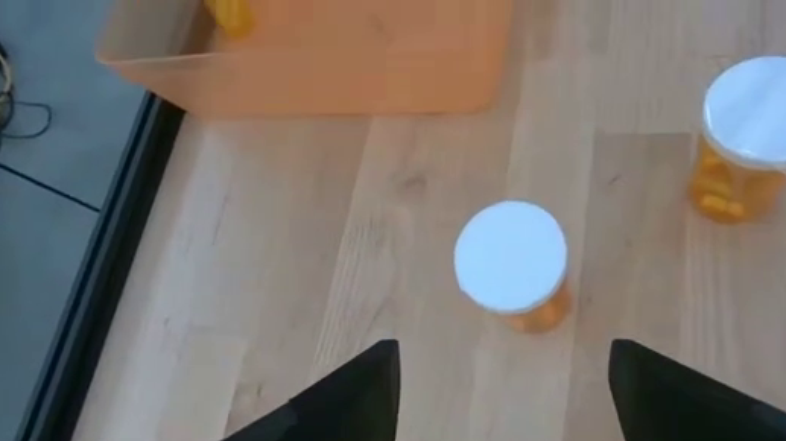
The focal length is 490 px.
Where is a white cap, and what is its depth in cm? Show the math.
Location: (511, 244)
Edges: (510, 201), (510, 314)
Span in the image = 314 - 201 = 113 px
True span: about 4.5 cm
Depth = focal length * true span / span in the image = 490 * 4.5 / 113 = 19.5 cm
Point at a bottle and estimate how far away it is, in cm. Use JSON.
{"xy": [771, 107], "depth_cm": 17.9}
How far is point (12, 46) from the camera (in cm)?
199.0
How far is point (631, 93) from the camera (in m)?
0.27
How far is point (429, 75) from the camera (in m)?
0.26
